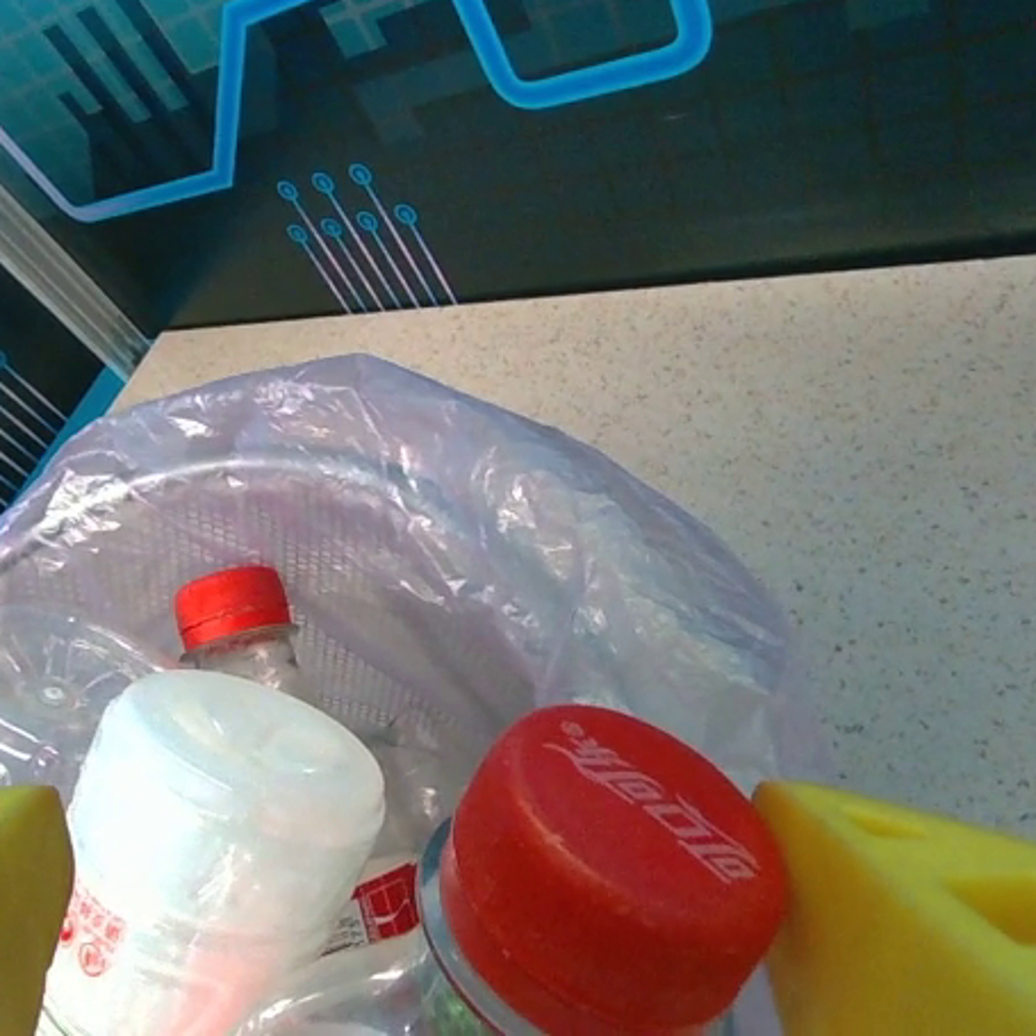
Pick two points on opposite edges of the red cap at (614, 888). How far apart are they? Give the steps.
Real size ≈ 3.2 cm
Opposite edges: (467, 788), (746, 978)
Apparent size = √((746 - 467)² + (978 - 788)²) = 338 px
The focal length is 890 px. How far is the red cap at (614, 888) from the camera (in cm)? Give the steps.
Depth = focal length × real size / apparent size = 890 × 3.2 / 338 = 8.4 cm
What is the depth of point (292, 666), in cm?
23.7
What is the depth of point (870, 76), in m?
0.439
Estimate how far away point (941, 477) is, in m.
0.423
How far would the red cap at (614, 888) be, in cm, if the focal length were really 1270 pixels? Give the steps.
Depth = focal length × real size / apparent size = 1270 × 3.2 / 338 = 12.0 cm
